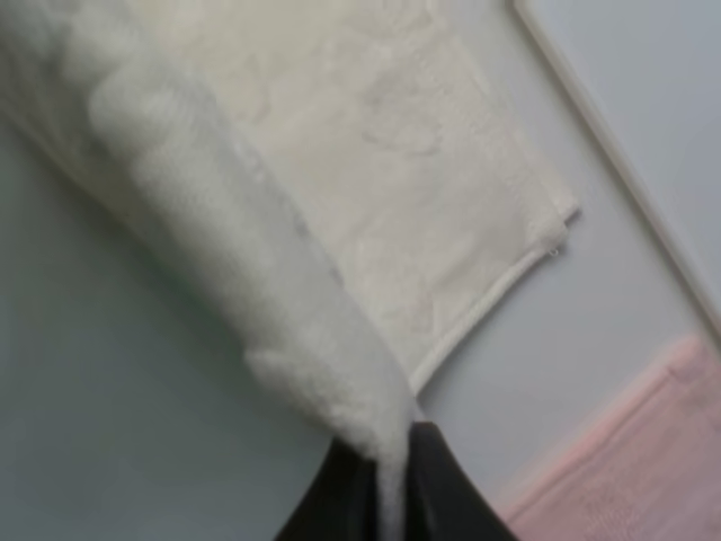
Query: How far is pixel (138, 367) from where the picture was taken? No need to be exact.
Result: Along the camera's viewing axis, pixel (138, 367) is 22 centimetres out.
Query: closer to camera: pixel (625, 205) or pixel (392, 346)?
Result: Of pixel (625, 205) and pixel (392, 346), the shallower in depth is pixel (392, 346).
Query: Let me know whether pixel (45, 353) is farther from the camera than 9 centimetres. Yes or no?
Result: yes
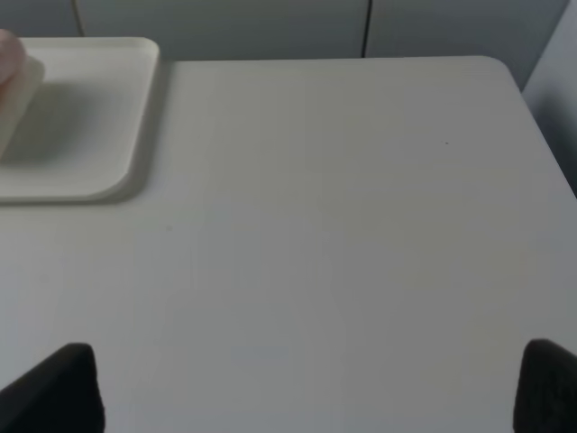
Query: How far is pixel (352, 210) from where the picture was taken? No need to be exact.
Result: Along the camera's viewing axis, pixel (352, 210) is 49 centimetres out.
Query: closer to camera: pixel (339, 92) or pixel (266, 293)?
Result: Of pixel (339, 92) and pixel (266, 293), the shallower in depth is pixel (266, 293).
Query: Let me know whether pixel (37, 190) is farther from the camera than 100 centimetres. Yes or no?
Result: no
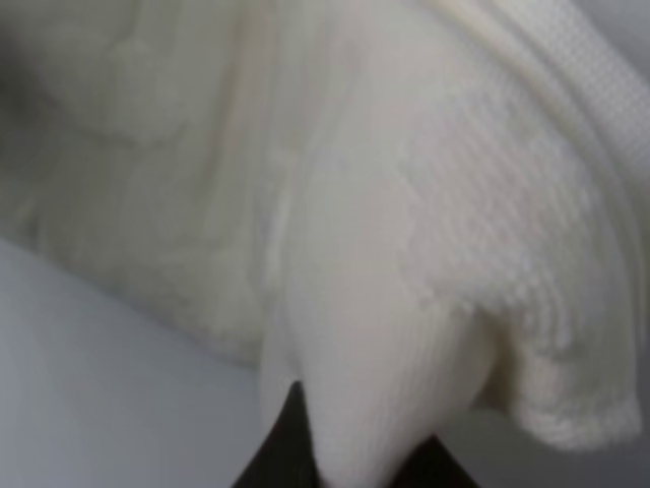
Query: How far is pixel (525, 462) from where the picture was taken? No need to be exact.
Result: Along the camera's viewing axis, pixel (525, 462) is 17 centimetres out.
Query: closer to camera: pixel (631, 453) or pixel (27, 451)?
Result: Of pixel (631, 453) and pixel (27, 451), the shallower in depth is pixel (631, 453).
Query: Let me know whether pixel (13, 308) is farther from the camera than 26 centimetres. Yes or no?
Result: no
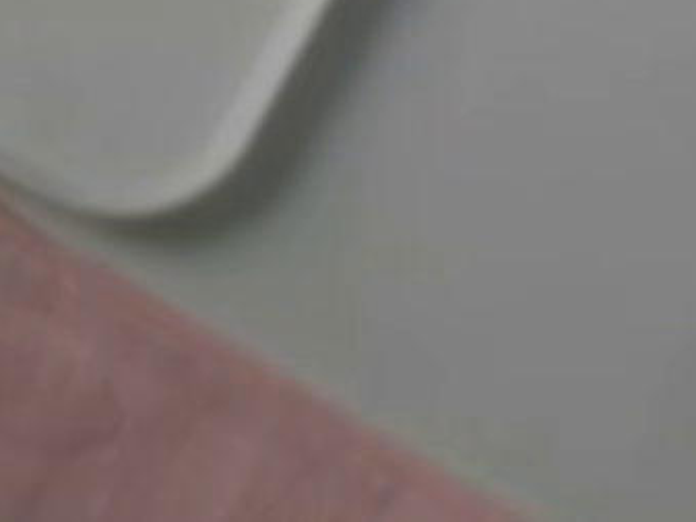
Query: How far is pixel (525, 479) from where the picture was taken? No need to be exact.
Result: Along the camera's viewing axis, pixel (525, 479) is 33 centimetres out.
Query: Let me know whether pixel (93, 159) is farther from the camera than 42 centimetres. Yes or no?
Result: no
